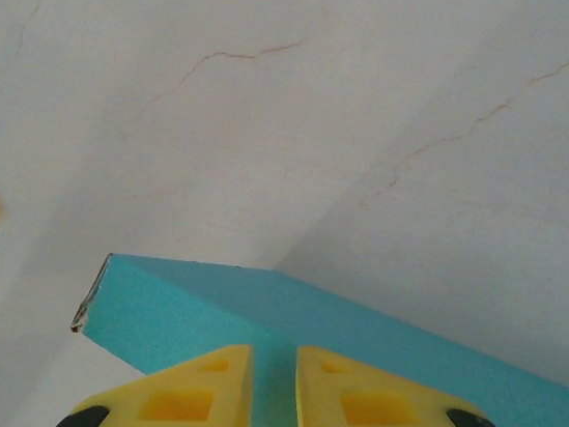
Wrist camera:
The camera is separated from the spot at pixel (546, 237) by 191 mm.
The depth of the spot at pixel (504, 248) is 197 mm.
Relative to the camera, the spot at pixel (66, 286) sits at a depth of 307 mm.
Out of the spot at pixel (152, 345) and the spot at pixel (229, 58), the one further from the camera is the spot at pixel (229, 58).
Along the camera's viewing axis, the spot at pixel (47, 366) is 304 mm out.
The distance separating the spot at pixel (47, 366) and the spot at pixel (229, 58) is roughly 269 mm.
